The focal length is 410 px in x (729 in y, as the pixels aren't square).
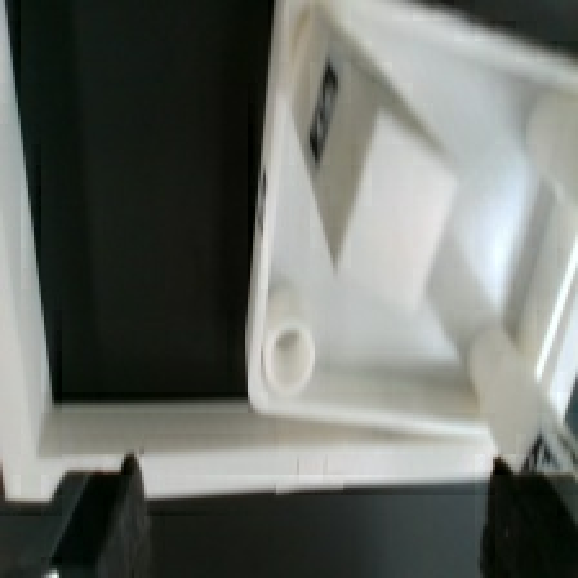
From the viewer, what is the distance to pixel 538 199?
0.947ft

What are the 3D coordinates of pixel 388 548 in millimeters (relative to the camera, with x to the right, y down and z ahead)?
(86, 134, 368)

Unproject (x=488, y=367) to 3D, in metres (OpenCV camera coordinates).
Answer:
(0.144, 0.034, 0.300)

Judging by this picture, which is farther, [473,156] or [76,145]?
[473,156]

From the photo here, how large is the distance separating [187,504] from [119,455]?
0.240ft

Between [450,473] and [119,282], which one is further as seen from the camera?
[450,473]

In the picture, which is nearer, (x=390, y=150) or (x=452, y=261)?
(x=390, y=150)

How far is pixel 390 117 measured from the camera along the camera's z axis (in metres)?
0.119

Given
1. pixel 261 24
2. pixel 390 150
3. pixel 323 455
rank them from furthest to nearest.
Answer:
1. pixel 323 455
2. pixel 261 24
3. pixel 390 150

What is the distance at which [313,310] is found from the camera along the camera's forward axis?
0.287 metres

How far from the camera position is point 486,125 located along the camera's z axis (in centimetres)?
26.7

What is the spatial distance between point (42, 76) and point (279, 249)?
0.145m

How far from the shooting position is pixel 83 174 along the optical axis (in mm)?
239

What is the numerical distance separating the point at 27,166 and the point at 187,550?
0.654 feet

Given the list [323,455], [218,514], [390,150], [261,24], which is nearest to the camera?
[390,150]

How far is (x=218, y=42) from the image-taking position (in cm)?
23.0

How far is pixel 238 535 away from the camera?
13.25 inches

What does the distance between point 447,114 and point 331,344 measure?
117 mm

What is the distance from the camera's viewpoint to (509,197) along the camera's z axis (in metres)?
0.285

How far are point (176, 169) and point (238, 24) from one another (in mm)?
61

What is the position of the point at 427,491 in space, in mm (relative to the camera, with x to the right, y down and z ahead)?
(116, 101, 355)

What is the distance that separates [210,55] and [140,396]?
0.142 m

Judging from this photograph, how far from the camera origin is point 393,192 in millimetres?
125
